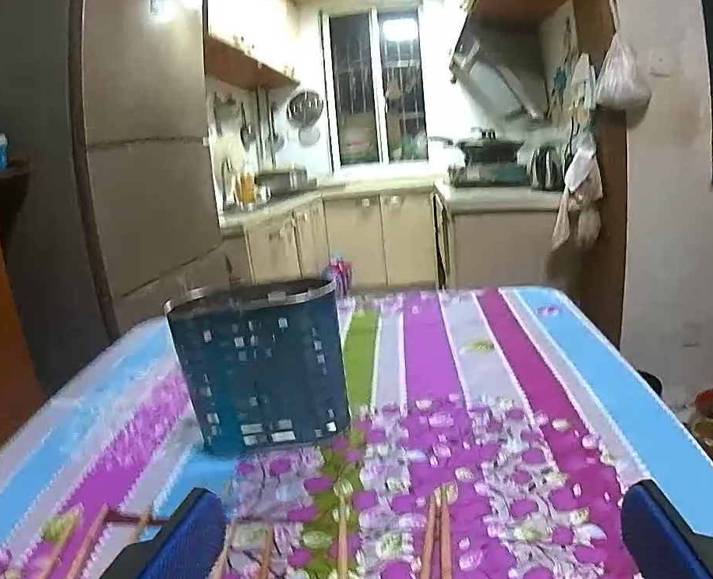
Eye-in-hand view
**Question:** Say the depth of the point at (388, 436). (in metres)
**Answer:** 0.418 m.

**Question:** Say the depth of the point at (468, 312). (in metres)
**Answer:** 0.712 m.

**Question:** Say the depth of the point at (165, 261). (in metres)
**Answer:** 1.178 m.

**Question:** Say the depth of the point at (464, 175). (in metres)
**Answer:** 2.271 m.

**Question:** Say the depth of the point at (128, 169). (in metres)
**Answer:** 1.029 m.

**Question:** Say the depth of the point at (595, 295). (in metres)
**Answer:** 1.654 m.

